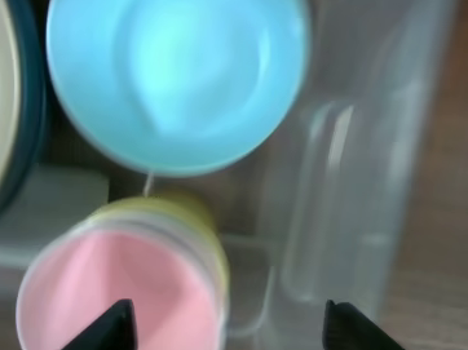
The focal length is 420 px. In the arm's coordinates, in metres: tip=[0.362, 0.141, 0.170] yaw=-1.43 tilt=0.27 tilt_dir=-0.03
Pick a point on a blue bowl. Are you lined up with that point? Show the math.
Blue bowl: at (177, 14)
Spot straight below the gripper: (230, 176)
Error right in the picture ≈ -0.029 m
Error up in the picture ≈ 0.097 m
Picture right, in the arm's axes = (cos(yaw), sin(yaw)) = (cos(-1.43), sin(-1.43)) = (0.140, -0.990)
Picture up, in the arm's axes = (-sin(yaw), cos(yaw)) = (0.990, 0.140)
Move = error right · picture right + error up · picture up = -0.029 · (0.140, -0.990) + 0.097 · (0.990, 0.140) = (0.092, 0.042) m
New position = tip + move = (0.362, 0.141) + (0.092, 0.042) = (0.454, 0.183) m
Length of the move = √(0.092² + 0.042²) = 0.101 m
Lined up (within 0.02 m)? 0.101 ≥ 0.02, so no
